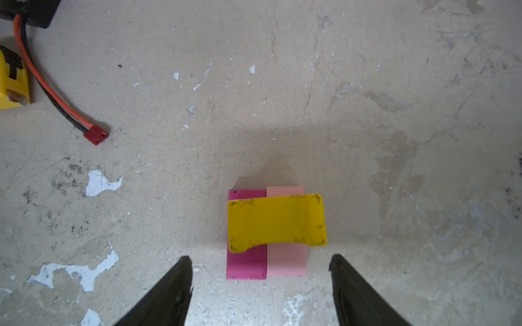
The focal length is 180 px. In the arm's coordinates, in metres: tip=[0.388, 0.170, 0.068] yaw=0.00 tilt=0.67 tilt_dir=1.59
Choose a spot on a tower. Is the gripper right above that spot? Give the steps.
Tower: at (276, 223)
Spot straight below the gripper: (259, 248)
Error right in the picture ≈ 0.010 m
Error up in the picture ≈ 0.019 m
Picture right, in the arm's axes = (cos(yaw), sin(yaw)) = (cos(0.00), sin(0.00)) = (1.000, 0.000)
Picture up, in the arm's axes = (-sin(yaw), cos(yaw)) = (0.000, 1.000)
Move = error right * picture right + error up * picture up = 0.010 * (1.000, 0.000) + 0.019 * (0.000, 1.000) = (0.010, 0.019) m
New position = tip + move = (0.388, 0.170) + (0.010, 0.019) = (0.398, 0.189) m
Length of the move = sqrt(0.010^2 + 0.019^2) = 0.021 m
Lined up (within 0.02 m)? 0.021 >= 0.02, so no
